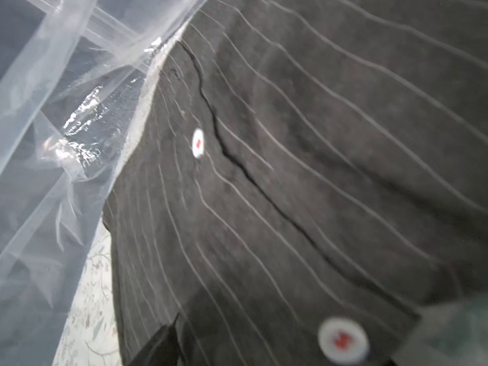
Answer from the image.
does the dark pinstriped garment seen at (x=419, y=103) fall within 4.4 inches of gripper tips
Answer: Yep.
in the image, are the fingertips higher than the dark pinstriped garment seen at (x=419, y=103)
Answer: Nope.
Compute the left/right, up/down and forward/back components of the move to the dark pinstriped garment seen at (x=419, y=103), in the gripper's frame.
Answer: 1.5 inches right; 3.0 inches up; 0.3 inches forward.
